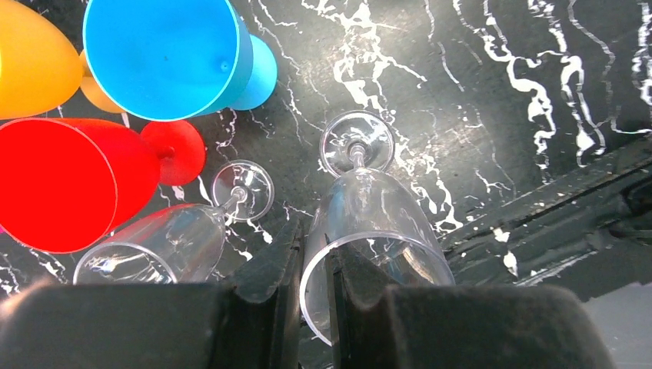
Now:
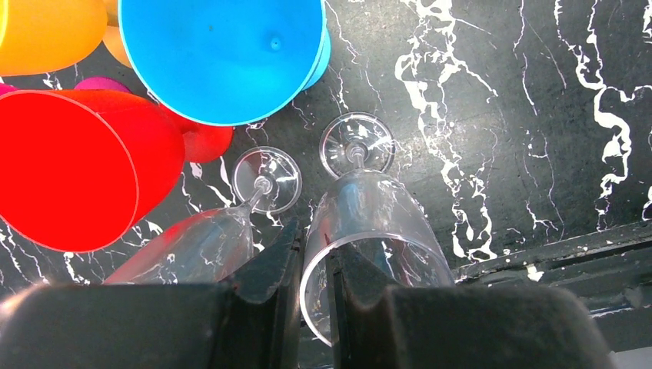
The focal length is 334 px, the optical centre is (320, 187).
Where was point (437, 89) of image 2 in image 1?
[374, 84]
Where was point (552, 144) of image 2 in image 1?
[483, 114]
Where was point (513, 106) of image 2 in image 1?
[442, 87]
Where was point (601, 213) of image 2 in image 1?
[543, 167]
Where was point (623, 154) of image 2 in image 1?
[545, 111]
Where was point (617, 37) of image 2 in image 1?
[511, 16]
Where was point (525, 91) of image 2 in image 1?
[448, 72]
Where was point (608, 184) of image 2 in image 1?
[541, 140]
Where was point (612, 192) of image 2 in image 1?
[547, 147]
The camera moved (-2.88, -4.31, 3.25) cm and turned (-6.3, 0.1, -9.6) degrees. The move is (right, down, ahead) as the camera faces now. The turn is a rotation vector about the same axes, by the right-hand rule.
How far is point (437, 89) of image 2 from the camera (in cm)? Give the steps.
In image 1: (374, 84)
Lens distortion: small
With the camera's turn undone = (374, 84) rotated by (6.3, -0.1, 9.6) degrees = (396, 53)
Shift in x = 396 - 437 = -41 px
Pixels from centre = 396 - 320 = 76 px
Depth = (focal length * move right - pixels from centre * move ahead) / shift = (334 * (-2.88) - 76 * 3.25) / (-41) = (-961.92 - 247) / (-41) = -1208.92 / (-41) = 29.5 cm
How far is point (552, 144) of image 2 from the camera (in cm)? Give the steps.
In image 1: (483, 114)
Lens distortion: small
With the camera's turn undone = (483, 114) rotated by (6.3, -0.1, 9.6) degrees = (500, 104)
Shift in x = 500 - 552 = -52 px
Pixels from centre = 500 - 320 = 180 px
Depth = (focal length * move right - pixels from centre * move ahead) / shift = (334 * (-2.88) - 180 * 3.25) / (-52) = (-961.92 - 585) / (-52) = -1546.92 / (-52) = 29.7 cm
